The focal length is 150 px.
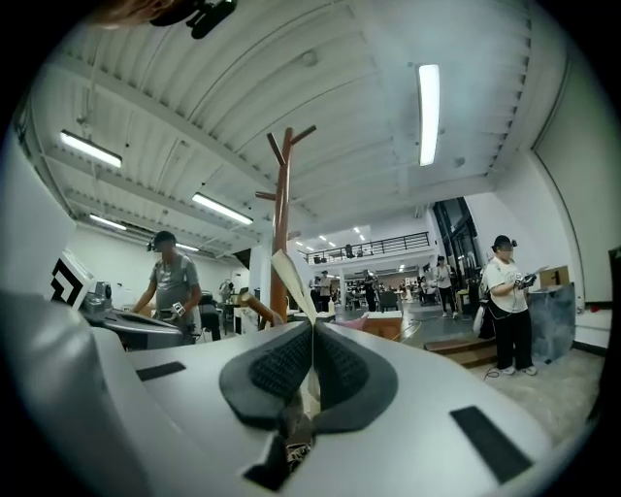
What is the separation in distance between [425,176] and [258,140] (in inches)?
114.07

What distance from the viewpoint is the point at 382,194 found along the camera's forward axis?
2821 millimetres

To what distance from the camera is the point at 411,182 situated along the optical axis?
2.408 meters

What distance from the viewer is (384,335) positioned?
6.662 feet

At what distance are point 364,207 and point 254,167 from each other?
236.5 centimetres

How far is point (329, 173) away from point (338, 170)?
0.158 m

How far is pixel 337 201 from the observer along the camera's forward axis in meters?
3.097

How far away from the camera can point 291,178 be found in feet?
7.898

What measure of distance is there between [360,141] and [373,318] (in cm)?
267.2

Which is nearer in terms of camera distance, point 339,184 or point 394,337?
point 394,337

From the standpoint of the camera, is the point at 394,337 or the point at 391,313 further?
the point at 391,313

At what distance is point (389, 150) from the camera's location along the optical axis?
181.1 centimetres

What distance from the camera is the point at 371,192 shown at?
279.8 cm

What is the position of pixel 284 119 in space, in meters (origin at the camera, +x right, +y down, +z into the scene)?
(-0.346, -1.579, 1.412)

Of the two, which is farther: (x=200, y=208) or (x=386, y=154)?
(x=200, y=208)

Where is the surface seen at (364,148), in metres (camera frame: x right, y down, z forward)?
(0.730, -1.490, 1.816)

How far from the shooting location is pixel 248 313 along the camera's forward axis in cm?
365.5
